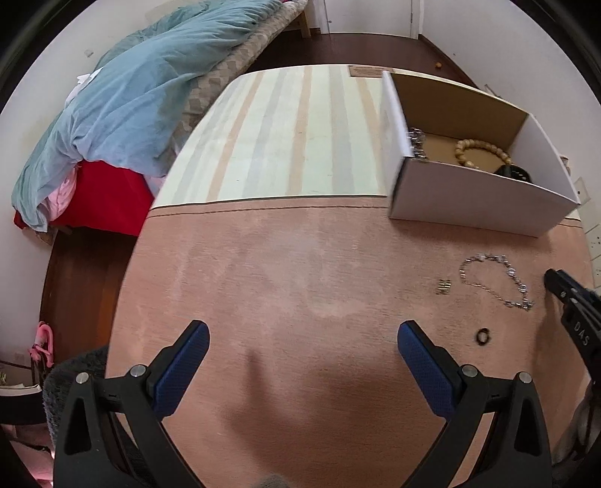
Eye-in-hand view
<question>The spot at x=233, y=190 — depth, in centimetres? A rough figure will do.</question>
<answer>21 centimetres</answer>
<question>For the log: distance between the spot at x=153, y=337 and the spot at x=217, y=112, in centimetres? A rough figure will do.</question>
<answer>30 centimetres</answer>
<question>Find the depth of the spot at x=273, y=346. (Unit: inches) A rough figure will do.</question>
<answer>6 inches</answer>
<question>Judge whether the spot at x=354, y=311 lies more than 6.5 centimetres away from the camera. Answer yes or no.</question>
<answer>yes</answer>
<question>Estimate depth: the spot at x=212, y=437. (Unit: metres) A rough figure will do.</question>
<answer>0.13 metres</answer>
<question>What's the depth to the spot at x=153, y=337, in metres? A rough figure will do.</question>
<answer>0.17 metres</answer>
